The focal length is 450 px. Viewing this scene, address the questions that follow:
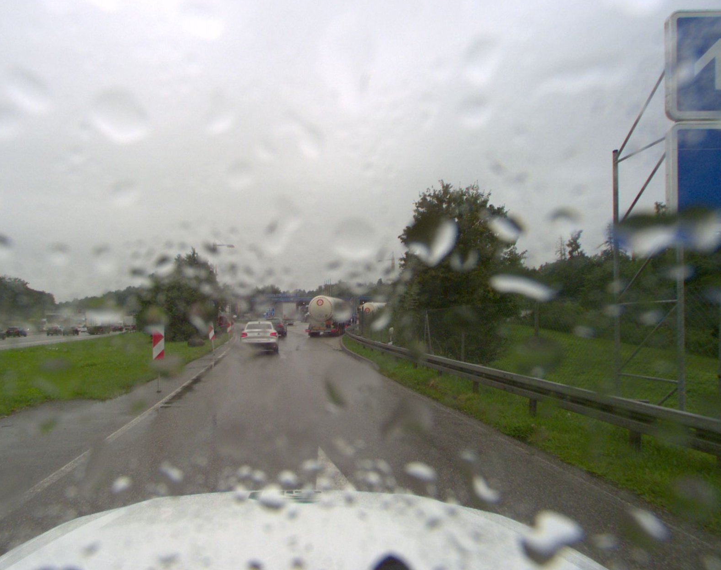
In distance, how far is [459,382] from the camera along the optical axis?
1016 centimetres

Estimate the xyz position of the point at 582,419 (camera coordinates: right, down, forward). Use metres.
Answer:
(3.00, 1.88, 6.78)

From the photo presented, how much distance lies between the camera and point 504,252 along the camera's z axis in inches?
1065

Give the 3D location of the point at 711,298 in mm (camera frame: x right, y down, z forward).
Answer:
(53154, 2646, 80962)

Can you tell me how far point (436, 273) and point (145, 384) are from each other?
58.5 ft

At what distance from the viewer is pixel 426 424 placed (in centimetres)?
672

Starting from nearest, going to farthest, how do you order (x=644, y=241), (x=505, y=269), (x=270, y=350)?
(x=644, y=241), (x=270, y=350), (x=505, y=269)

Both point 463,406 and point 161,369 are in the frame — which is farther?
point 161,369

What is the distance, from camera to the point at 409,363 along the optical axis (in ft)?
47.9

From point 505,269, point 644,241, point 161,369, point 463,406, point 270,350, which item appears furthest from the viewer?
point 505,269

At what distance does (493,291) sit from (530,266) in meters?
3.61

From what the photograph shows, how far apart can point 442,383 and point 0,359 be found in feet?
57.6

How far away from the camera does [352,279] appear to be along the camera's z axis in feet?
117

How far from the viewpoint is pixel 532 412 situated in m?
7.31

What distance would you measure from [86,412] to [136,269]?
10.3 ft

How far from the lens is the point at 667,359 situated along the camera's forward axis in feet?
167

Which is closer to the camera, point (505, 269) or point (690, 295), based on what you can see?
point (505, 269)

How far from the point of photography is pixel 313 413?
7.28 meters

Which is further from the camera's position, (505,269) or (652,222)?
(505,269)

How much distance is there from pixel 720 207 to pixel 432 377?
6244mm

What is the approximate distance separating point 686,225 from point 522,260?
21.1m

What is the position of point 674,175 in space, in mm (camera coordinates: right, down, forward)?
(3571, -1221, 6135)

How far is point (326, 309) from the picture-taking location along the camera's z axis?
1383 inches
